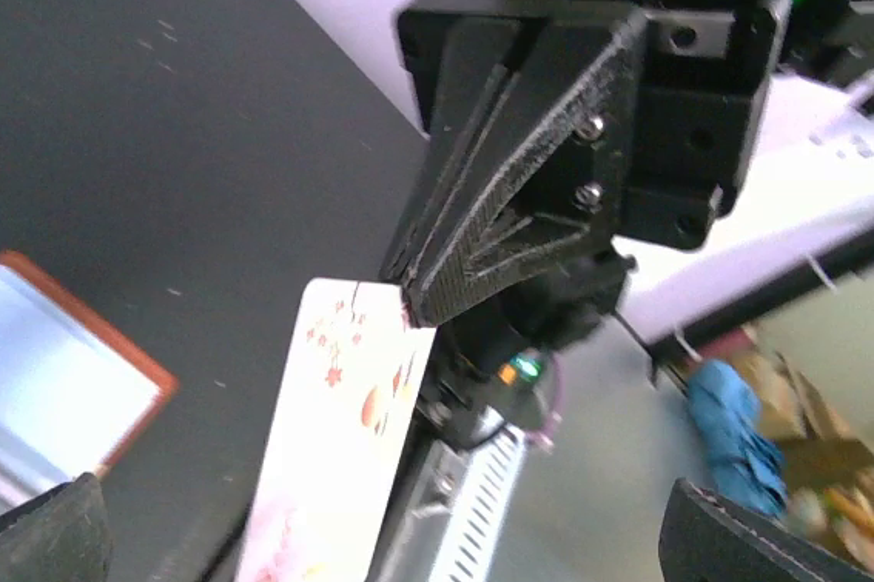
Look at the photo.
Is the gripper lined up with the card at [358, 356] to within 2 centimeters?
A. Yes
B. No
A.
